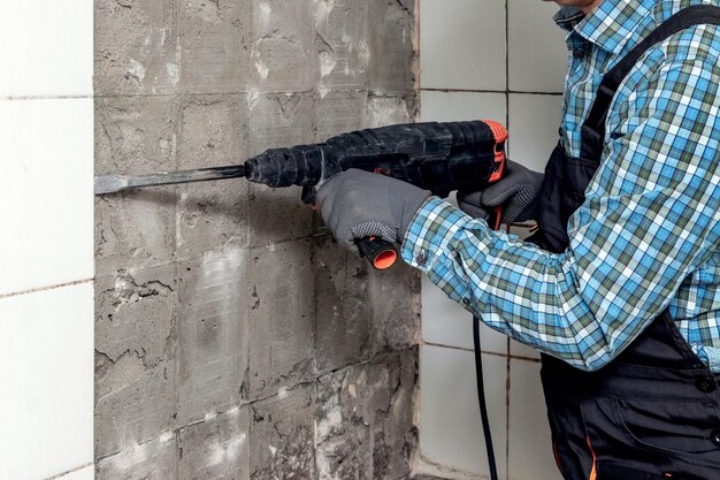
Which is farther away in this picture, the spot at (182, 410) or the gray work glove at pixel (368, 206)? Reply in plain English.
Between the gray work glove at pixel (368, 206) and the spot at (182, 410), the one that lies farther from the camera is the spot at (182, 410).
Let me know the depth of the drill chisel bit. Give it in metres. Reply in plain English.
The camera sees the drill chisel bit at a depth of 2.01 metres.
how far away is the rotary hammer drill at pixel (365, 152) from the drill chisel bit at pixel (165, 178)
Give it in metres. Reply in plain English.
The Euclidean distance from the drill chisel bit at pixel (165, 178) to the rotary hammer drill at pixel (365, 152) measures 0.28 metres.
